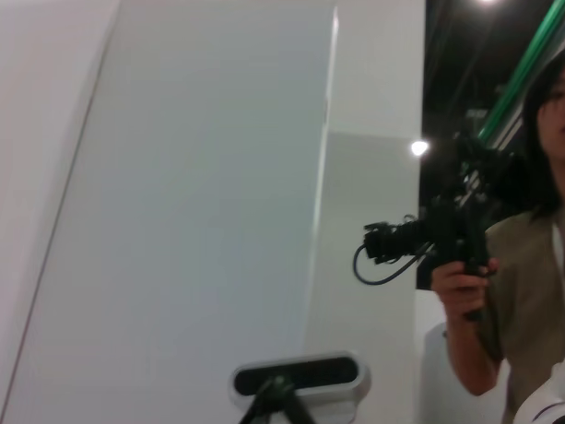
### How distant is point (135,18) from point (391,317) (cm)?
Approximately 120.2 cm

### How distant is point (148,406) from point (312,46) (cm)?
Approximately 62.6 cm

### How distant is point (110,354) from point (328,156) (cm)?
Approximately 137.6 cm

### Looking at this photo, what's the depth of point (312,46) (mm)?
Approximately 963 mm

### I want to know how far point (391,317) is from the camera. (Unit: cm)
Approximately 178.9 cm

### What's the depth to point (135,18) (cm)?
Approximately 100.1 cm

